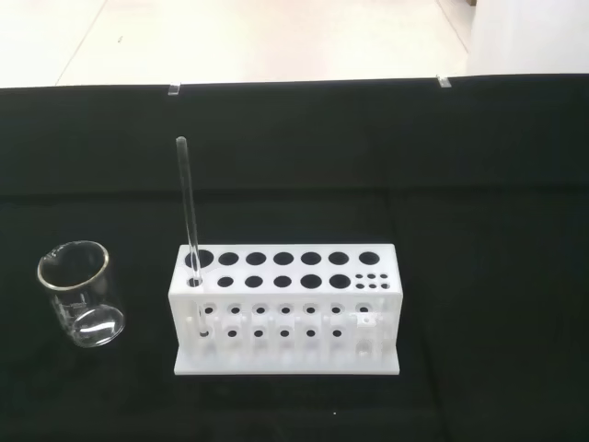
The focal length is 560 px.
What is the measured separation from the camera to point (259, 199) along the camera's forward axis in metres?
0.793

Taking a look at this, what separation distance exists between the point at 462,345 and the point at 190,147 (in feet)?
1.692

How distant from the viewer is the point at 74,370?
583mm

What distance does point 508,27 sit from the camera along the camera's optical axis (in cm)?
185.0

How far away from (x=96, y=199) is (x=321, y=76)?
194.1 centimetres

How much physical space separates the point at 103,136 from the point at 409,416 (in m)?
0.652

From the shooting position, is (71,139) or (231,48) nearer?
(71,139)

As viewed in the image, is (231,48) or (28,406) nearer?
(28,406)

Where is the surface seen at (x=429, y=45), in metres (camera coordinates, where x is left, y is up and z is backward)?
(-0.656, 0.878, -2.817)

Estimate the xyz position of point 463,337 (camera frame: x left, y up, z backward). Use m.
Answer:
(-0.179, -0.125, -0.611)

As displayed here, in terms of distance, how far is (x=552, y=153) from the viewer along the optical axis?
2.858 feet

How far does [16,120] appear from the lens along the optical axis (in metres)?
0.959

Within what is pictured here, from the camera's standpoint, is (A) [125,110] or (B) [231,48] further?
(B) [231,48]

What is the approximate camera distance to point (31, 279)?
2.236ft

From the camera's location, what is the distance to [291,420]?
540mm

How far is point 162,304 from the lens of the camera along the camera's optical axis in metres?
0.650

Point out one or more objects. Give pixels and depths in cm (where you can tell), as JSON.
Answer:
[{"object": "rod", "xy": [189, 207], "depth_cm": 50.2}, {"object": "rack", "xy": [286, 308], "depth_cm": 56.0}, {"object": "beaker", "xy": [81, 293]}]

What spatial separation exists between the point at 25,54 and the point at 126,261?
8.279ft
